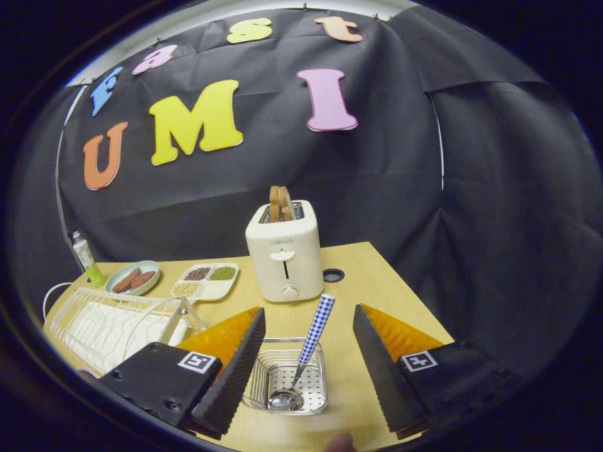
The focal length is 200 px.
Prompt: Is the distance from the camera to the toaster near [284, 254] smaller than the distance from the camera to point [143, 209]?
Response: yes

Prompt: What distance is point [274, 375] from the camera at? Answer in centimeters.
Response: 18.8 centimeters

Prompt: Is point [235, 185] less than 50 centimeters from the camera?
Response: no

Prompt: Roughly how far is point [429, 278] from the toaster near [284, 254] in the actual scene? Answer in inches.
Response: 30.1 inches

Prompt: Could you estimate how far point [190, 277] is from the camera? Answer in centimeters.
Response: 46.1 centimeters

